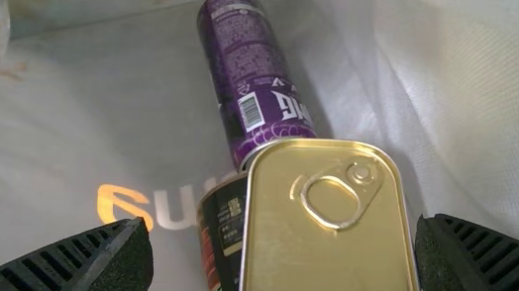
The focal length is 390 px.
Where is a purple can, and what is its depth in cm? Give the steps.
Position in the image: (255, 73)
Opposite edges: (215, 87), (284, 57)
Apparent size = √((284 - 215)² + (87 - 57)²) = 75 px
Actual size ≈ 5.4 cm
Distance = focal length × actual size / apparent size = 390 × 5.4 / 75 = 28.1 cm
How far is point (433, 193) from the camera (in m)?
0.26
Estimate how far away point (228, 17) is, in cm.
29.3
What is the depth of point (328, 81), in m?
0.31
